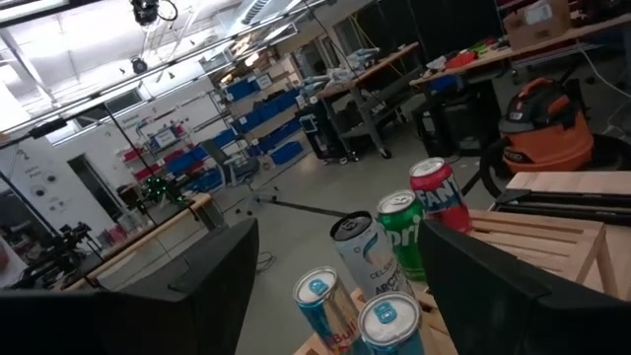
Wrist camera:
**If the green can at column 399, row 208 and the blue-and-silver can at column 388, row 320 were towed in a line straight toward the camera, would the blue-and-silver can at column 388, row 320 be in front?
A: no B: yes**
B

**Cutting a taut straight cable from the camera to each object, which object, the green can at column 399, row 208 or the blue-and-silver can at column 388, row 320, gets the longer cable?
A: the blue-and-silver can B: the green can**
B

